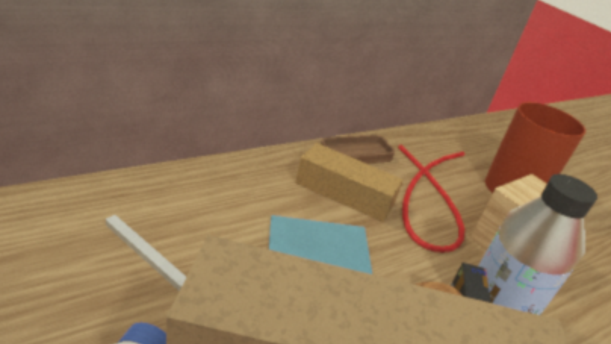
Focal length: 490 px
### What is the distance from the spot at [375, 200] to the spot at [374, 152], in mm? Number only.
115

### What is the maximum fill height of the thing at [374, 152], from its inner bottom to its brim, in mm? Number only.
8

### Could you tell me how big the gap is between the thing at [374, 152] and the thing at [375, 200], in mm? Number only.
21

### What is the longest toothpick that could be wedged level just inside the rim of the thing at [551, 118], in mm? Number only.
65

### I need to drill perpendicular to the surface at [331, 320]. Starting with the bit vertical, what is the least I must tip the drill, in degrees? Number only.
0

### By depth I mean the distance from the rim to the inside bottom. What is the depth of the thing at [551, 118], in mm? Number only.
88

